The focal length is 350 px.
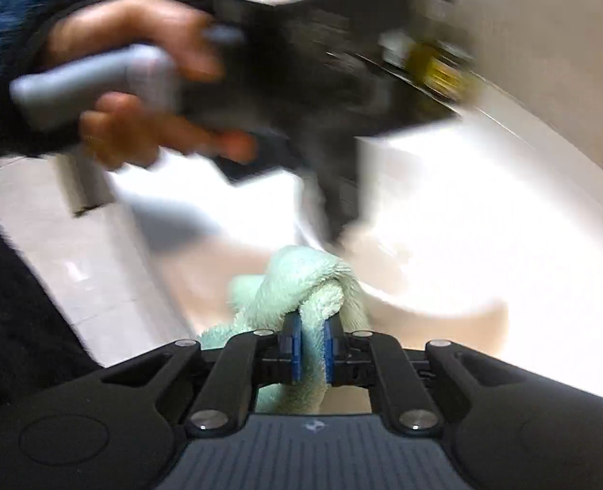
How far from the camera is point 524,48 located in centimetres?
45.7

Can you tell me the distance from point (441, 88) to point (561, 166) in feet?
0.843

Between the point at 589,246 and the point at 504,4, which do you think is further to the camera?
the point at 504,4

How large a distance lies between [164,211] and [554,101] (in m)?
0.612

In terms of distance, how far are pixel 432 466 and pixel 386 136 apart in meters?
0.426

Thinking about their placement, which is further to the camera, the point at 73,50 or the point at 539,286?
the point at 539,286

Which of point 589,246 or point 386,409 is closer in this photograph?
point 386,409

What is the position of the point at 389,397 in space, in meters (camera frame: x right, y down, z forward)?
(0.017, 0.030, 0.064)

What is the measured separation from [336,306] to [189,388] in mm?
61

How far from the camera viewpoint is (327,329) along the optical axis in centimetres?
11.2

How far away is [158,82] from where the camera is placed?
0.390 ft

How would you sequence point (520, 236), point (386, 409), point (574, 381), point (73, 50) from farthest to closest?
point (520, 236) → point (574, 381) → point (73, 50) → point (386, 409)

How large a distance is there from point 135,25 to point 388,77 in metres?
0.529

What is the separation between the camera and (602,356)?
0.835 ft

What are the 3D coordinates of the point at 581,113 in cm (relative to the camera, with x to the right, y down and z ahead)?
(46.4, -21.4, 42.6)

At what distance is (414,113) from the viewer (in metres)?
0.488

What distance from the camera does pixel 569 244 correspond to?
14.19 inches

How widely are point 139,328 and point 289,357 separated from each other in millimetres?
1049

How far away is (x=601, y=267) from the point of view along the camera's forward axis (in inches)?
13.52

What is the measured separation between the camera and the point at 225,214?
0.298 meters

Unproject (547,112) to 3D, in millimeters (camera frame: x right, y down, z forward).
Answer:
(426, -227, 479)

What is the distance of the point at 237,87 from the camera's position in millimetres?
133

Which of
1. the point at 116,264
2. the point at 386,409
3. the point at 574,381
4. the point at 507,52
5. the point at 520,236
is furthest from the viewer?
the point at 116,264
